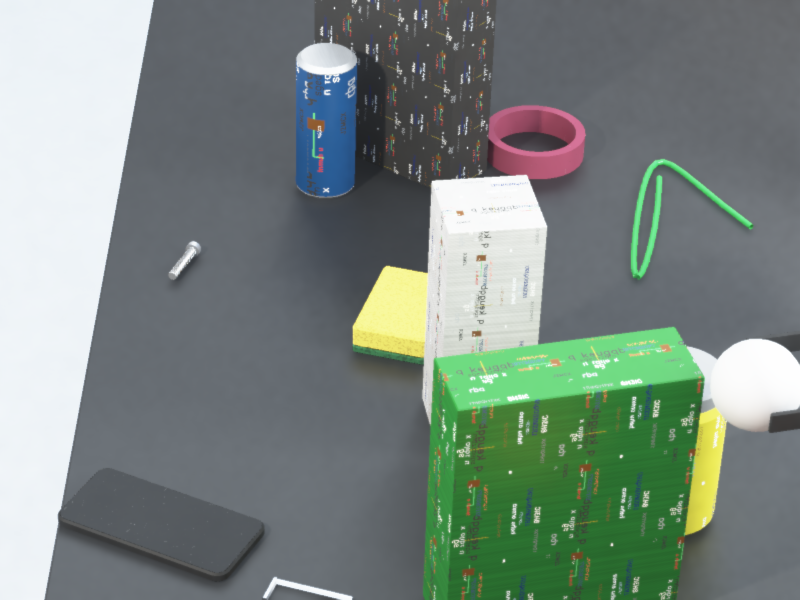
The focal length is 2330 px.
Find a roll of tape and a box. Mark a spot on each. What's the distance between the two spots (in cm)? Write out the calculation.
Roll of tape: pixel (540, 124), depth ≈ 219.3 cm
Box: pixel (562, 469), depth ≈ 154.8 cm
Offset in the image plane ≈ 27.9 cm
Depth offset = 219.3 - 154.8 = 64.5 cm
Straight-line distance = sqrt(offset in the image plane^2 + depth offset^2) = sqrt(27.9^2 + 64.5^2) = 70.3 cm
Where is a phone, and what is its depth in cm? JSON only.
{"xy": [162, 524], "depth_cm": 170.5}
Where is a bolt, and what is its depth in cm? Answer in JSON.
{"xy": [185, 259], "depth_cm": 198.9}
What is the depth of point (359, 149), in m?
2.145
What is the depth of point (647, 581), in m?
1.627
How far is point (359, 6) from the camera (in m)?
2.063
